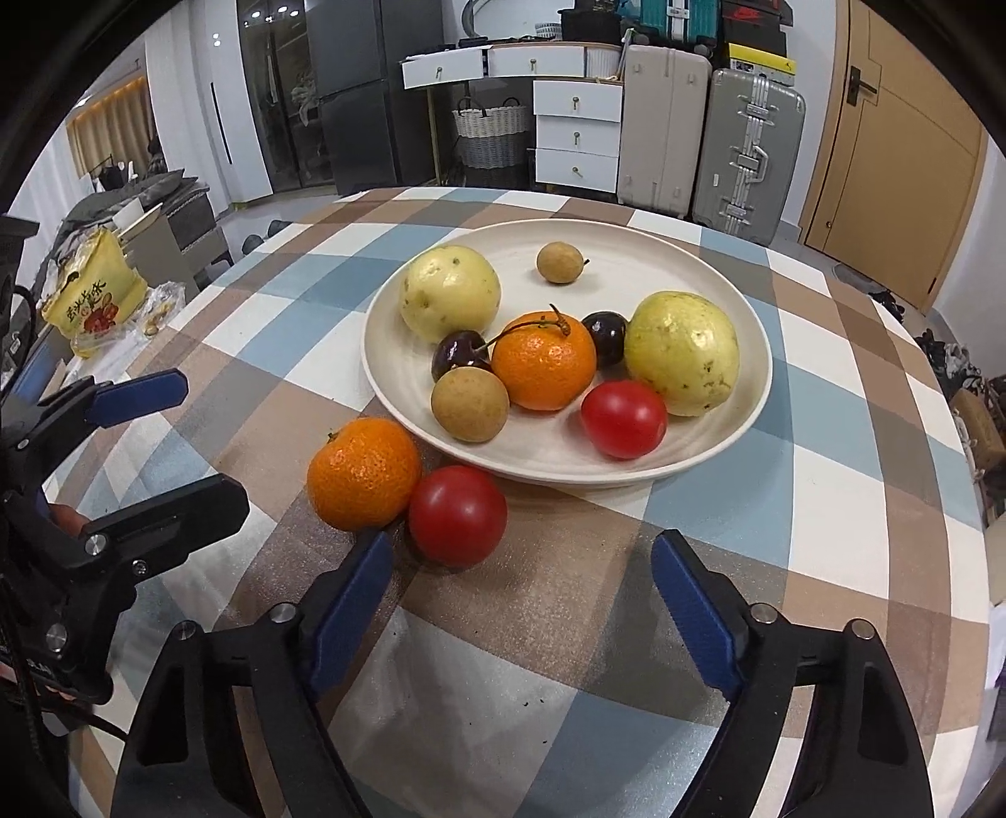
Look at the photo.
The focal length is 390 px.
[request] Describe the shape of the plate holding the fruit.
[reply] The plate looks oval with a raised rim.
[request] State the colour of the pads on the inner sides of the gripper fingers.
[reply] Dark blue
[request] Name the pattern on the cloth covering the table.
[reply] Checked plaid
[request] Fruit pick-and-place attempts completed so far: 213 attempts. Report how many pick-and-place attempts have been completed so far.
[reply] So far, 213 attempts have been completed.
[request] width check, the red tomato at [625, 416] vs 19mm: is it wider
(yes/no)
[reply] Yes.
[request] How wide does the hand have to open to take the loose tomato at [458, 514], in mm?
[reply] Approximately 34mm.
